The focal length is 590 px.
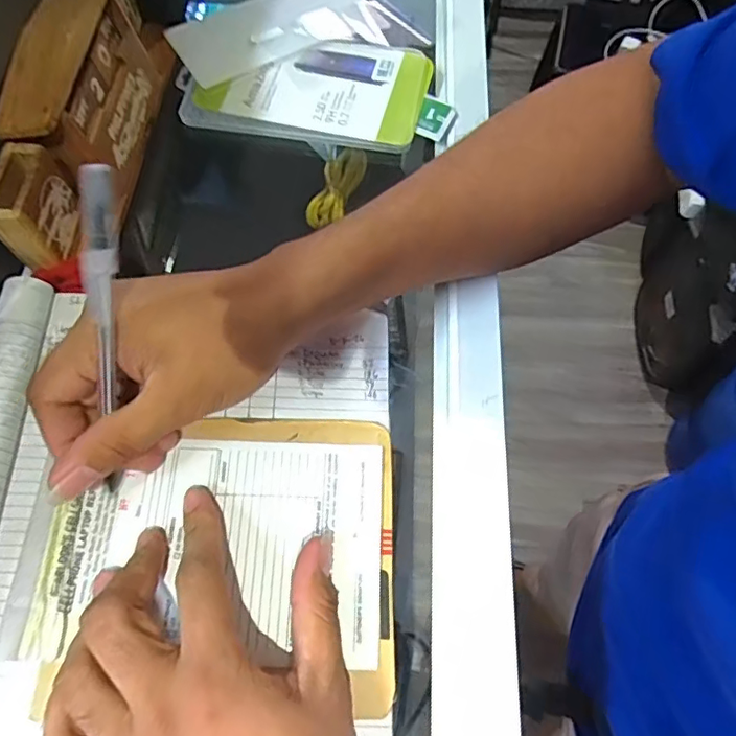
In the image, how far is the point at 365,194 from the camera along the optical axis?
0.694m

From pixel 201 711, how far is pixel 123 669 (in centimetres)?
3.3

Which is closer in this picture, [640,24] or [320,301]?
[320,301]

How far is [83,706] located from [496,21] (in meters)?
2.454

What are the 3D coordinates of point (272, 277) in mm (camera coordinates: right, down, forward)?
(-45, -42, 275)

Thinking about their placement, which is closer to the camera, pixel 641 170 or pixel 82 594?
pixel 82 594

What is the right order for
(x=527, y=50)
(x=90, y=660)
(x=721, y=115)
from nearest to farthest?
(x=90, y=660) < (x=721, y=115) < (x=527, y=50)

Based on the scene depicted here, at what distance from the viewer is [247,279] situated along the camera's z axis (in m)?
0.271

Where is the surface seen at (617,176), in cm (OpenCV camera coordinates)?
(13.0, -10.0, 30.6)

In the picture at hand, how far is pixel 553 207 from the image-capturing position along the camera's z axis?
316mm

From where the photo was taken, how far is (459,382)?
335mm

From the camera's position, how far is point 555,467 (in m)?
1.376

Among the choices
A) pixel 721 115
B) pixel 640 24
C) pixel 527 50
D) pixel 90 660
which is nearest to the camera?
pixel 90 660

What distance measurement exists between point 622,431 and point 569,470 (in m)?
0.180

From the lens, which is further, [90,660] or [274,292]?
[274,292]

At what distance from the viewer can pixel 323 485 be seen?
0.300 metres

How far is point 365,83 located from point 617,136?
0.202 metres

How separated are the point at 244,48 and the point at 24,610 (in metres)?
0.397

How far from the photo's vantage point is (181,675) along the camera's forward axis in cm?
22.3

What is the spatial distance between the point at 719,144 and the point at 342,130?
23.8cm

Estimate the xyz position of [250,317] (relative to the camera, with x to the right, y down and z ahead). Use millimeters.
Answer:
(-54, -23, 269)

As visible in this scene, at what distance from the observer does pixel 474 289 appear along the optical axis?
35.2 centimetres

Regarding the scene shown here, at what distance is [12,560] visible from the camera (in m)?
0.276
